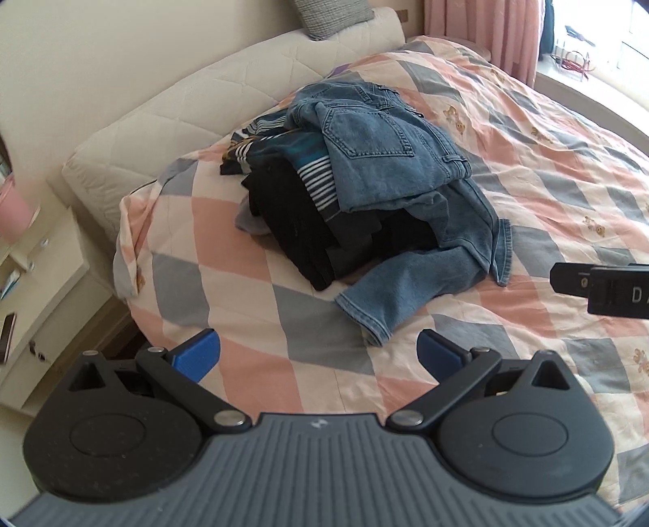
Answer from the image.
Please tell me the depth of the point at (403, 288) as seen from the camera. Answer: The point at (403, 288) sits about 45.0cm away.
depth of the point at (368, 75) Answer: It's 67.5cm away.
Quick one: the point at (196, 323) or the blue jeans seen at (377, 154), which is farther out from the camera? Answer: The point at (196, 323) lies farther out.
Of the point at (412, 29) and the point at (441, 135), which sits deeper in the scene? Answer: The farther one is the point at (412, 29).
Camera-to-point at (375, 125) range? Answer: Estimated at 43.4cm.
